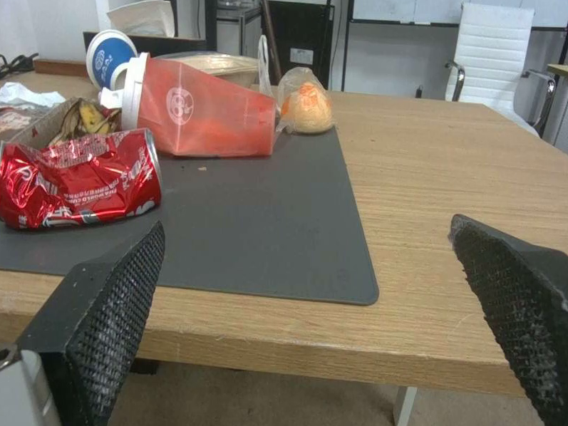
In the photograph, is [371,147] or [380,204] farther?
[371,147]

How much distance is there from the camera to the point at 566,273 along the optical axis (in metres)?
0.083

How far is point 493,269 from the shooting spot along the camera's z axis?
10.0 cm

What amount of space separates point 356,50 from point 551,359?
2.914 metres

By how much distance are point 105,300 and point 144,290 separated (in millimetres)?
20

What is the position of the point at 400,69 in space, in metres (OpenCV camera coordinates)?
(0.926, -0.860, 2.801)

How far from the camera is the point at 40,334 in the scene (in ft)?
0.229

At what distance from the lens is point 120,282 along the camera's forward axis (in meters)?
0.089

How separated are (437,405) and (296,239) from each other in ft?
3.725

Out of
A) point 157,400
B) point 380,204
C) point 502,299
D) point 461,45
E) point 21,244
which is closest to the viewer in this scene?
point 502,299

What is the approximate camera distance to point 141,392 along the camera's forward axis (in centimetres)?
116.2

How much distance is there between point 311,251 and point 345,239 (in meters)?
0.036

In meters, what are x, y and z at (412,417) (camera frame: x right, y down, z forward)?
(0.431, 0.513, 1.151)

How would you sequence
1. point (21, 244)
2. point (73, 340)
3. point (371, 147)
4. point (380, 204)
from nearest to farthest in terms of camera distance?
point (73, 340) → point (21, 244) → point (380, 204) → point (371, 147)

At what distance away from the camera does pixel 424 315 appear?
0.239 m

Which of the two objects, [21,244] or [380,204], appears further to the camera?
[380,204]

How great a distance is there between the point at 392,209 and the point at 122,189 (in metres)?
0.261

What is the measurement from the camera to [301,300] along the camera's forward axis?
24.2 centimetres

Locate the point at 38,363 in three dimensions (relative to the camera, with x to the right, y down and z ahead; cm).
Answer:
(-4.8, 2.2, 6.5)

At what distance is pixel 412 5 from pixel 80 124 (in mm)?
2449

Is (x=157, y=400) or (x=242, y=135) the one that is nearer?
(x=242, y=135)

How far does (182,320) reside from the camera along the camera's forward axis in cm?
21.9

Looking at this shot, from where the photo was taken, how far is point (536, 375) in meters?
0.084
